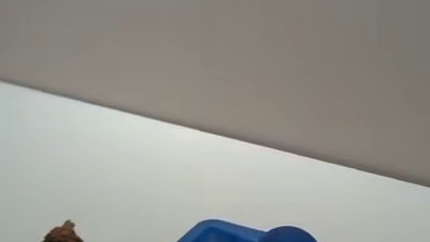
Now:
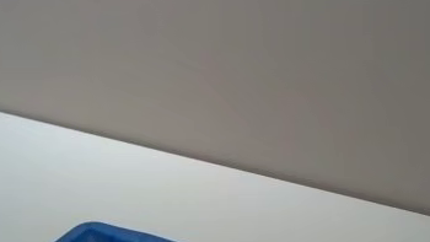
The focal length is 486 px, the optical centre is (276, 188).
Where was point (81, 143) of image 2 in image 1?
[181, 135]
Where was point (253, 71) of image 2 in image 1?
[359, 63]
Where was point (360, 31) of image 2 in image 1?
out of view
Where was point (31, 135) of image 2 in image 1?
[133, 128]
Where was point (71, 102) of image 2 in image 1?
[171, 95]
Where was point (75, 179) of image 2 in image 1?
[179, 173]
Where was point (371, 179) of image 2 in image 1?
out of view
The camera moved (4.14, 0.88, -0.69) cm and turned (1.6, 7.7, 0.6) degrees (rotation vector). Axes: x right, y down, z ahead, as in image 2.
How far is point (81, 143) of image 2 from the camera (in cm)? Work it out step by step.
In image 1: (181, 135)
Lens distortion: small
With the camera's turn undone = (181, 135) rotated by (-1.6, -7.7, -0.6) degrees = (111, 148)
Disparity in x = 111 − 81 = 30 px
Pixels from centre = 111 − 276 = -165 px
Depth = (focal length × move right − pixels from centre × move ahead) / disparity = (486 × 4.14 − (-165) × (-0.69)) / 30 = (2012.04 − 113.85) / 30 = 1898.19 / 30 = 63.3 cm
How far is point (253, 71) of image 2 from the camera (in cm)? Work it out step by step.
In image 1: (359, 63)
Lens distortion: small
With the camera's turn undone = (359, 63) rotated by (-1.6, -7.7, -0.6) degrees = (291, 78)
Disparity in x = 291 − 253 = 38 px
Pixels from centre = 291 − 276 = 15 px
Depth = (focal length × move right − pixels from centre × move ahead) / disparity = (486 × 4.14 − 15 × (-0.69)) / 38 = (2012.04 − (-10.35)) / 38 = 2022.39 / 38 = 53.2 cm
